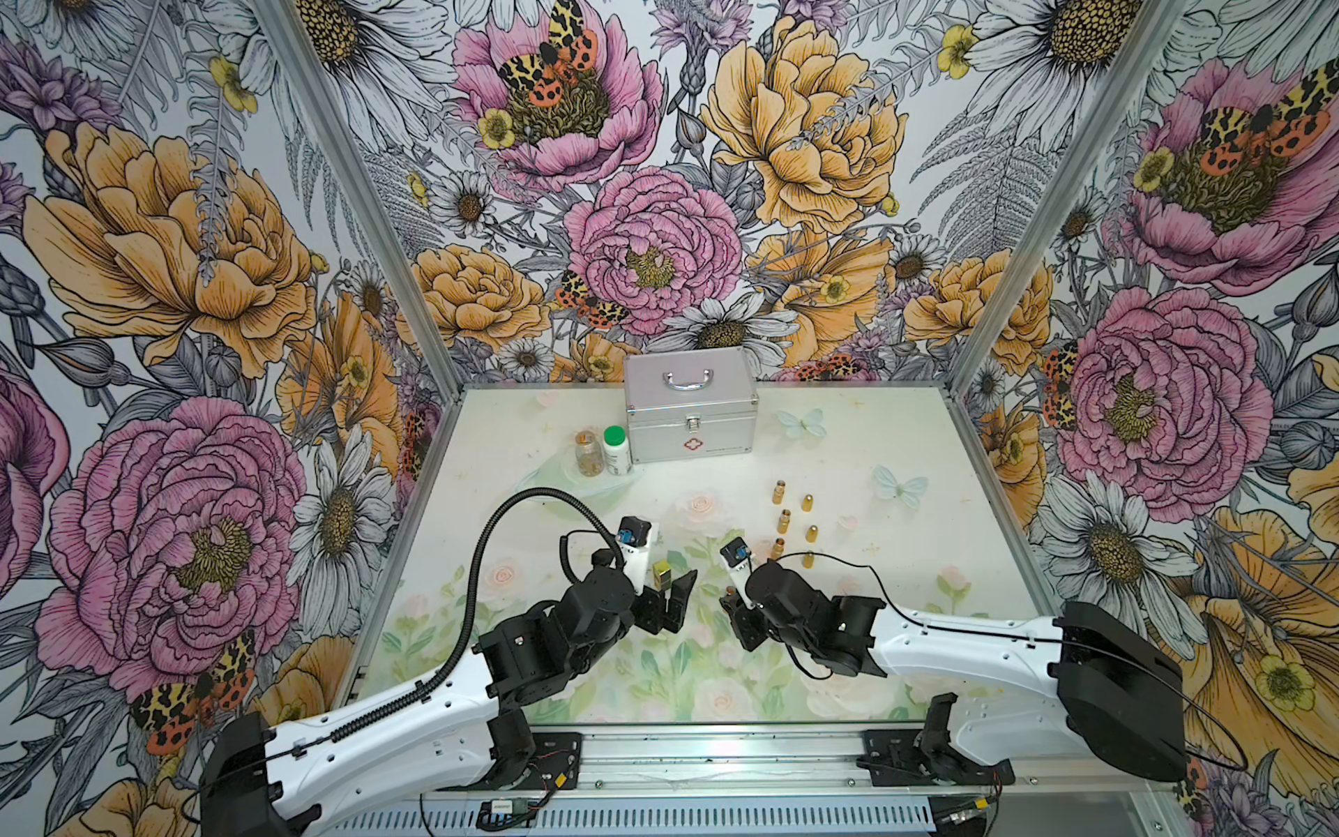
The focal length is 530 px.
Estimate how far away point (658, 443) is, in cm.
105.6
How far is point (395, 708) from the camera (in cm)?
48.0
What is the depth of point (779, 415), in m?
1.184
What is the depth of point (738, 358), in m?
1.078
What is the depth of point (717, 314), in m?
1.128
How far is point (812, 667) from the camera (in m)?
0.842
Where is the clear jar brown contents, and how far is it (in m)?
(589, 457), 1.055 m
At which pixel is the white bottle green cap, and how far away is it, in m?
(616, 438), 1.017 m
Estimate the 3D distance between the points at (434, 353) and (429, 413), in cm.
13.4
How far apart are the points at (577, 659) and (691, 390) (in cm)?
57.3
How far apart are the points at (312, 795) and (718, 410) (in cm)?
77.5
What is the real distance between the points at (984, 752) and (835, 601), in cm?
22.8
